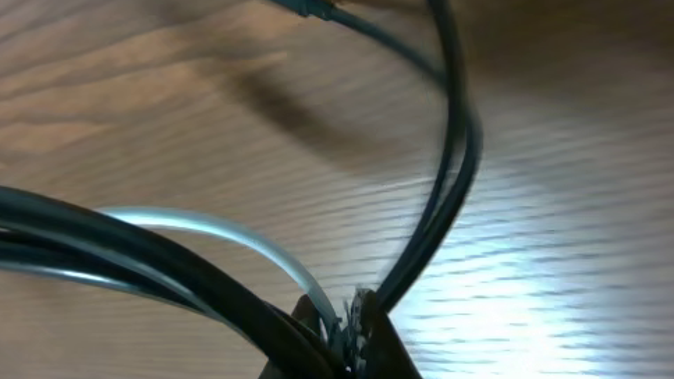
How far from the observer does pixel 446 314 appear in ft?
0.56

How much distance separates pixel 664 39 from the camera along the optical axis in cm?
12.2

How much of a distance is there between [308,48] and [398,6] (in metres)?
0.04

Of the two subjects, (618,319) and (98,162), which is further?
(98,162)

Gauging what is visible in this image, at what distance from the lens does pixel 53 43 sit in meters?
0.21

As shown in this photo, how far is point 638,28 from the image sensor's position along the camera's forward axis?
124 mm

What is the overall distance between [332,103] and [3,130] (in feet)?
0.66

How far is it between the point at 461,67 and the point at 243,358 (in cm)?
16.5

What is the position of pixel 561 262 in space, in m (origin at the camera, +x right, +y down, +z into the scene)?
(0.073, 0.024, 0.149)

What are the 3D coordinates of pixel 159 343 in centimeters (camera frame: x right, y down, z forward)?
(-9.5, 8.2, 24.0)

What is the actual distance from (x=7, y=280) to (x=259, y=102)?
22.9 cm

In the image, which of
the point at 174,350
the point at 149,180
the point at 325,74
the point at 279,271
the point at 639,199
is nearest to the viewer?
the point at 639,199

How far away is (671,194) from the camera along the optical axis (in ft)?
0.43

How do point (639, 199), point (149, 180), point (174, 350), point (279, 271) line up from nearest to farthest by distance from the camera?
1. point (639, 199)
2. point (279, 271)
3. point (149, 180)
4. point (174, 350)

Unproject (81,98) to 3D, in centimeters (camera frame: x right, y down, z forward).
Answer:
(-12.5, -4.4, 21.5)

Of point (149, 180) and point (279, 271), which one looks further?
point (149, 180)

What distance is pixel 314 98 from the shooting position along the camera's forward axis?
0.549ft

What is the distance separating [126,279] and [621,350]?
15.4 cm

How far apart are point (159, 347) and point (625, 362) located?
0.696ft

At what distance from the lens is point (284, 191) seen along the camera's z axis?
184 millimetres

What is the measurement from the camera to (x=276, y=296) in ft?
0.64

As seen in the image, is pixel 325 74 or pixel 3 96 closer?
pixel 325 74

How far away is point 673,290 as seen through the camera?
0.14 meters
